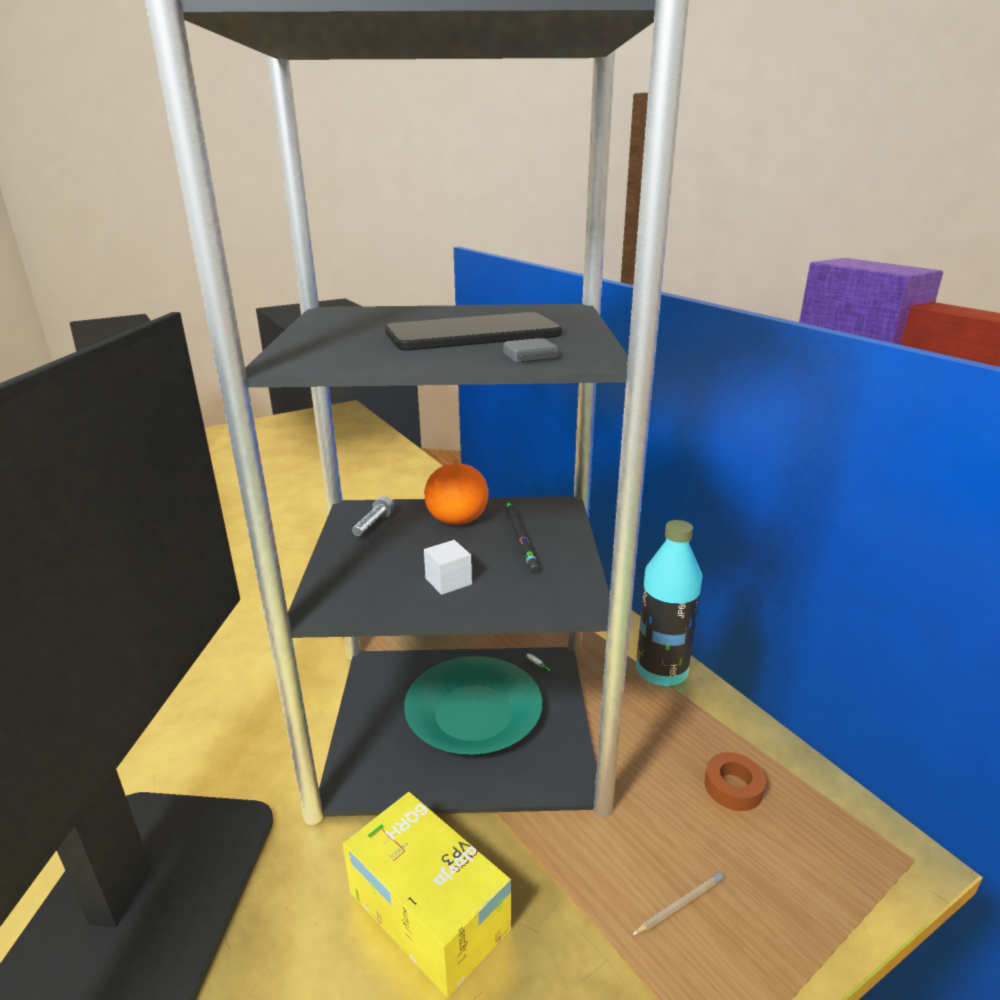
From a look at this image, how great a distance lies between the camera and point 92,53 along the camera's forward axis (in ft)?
9.98

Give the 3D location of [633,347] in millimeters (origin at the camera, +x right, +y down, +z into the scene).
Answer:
(93, -106, 488)

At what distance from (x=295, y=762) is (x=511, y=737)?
231mm

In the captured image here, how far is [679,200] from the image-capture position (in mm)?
2889

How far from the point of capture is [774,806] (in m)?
0.71

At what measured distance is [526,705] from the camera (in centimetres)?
81.1

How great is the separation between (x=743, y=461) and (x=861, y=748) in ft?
1.61

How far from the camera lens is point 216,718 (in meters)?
0.83

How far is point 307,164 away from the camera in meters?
3.09

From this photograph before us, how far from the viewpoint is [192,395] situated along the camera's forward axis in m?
0.67

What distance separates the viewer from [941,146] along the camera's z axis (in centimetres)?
264.8

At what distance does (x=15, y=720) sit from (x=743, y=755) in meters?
0.66

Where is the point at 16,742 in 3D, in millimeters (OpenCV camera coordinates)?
(-320, 160, 463)

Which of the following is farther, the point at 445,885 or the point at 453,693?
the point at 453,693

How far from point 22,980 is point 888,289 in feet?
6.77

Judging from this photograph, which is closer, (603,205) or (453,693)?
(603,205)

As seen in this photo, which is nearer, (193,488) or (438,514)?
(193,488)

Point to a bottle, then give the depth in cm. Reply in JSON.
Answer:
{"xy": [669, 609], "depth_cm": 81.6}
